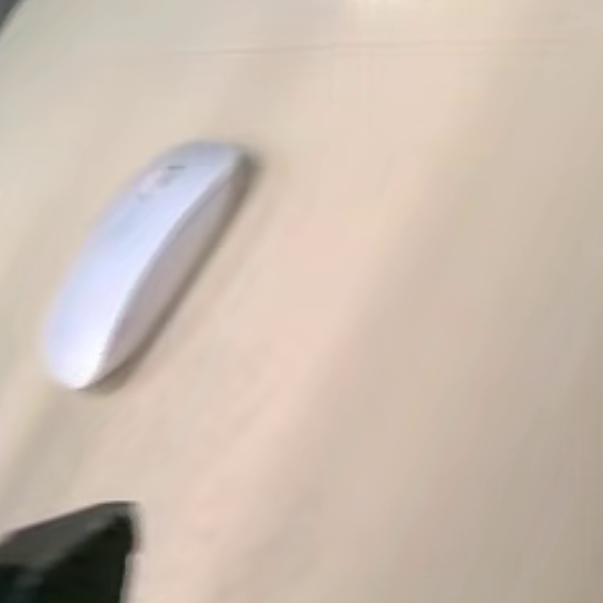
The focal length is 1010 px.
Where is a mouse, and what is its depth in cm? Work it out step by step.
Position in the image: (144, 249)
Opposite edges: (60, 382), (214, 142)
Span in pixels = sqrt((214 - 60)**2 + (382 - 142)**2) = 285 px
True span ~ 11.0 cm
Distance = focal length * true span / span in pixels = 1010 * 11.0 / 285 = 39.0 cm
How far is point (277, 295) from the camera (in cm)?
33.0
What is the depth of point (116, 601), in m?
0.10
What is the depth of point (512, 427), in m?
0.24
